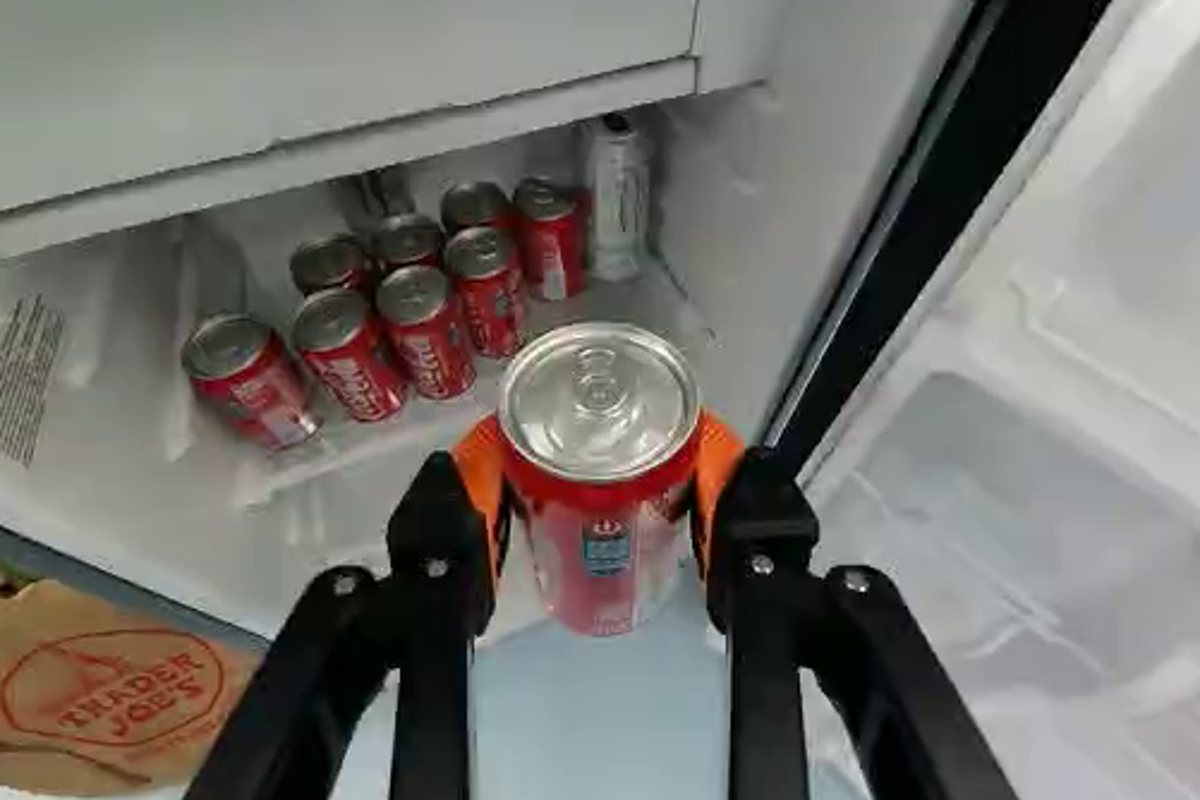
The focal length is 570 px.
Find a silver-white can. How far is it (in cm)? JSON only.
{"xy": [621, 195], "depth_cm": 46.6}
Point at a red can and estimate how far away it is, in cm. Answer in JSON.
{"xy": [602, 537], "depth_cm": 15.0}
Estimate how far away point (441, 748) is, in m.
0.091
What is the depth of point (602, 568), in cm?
16.3
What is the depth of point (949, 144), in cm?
24.8
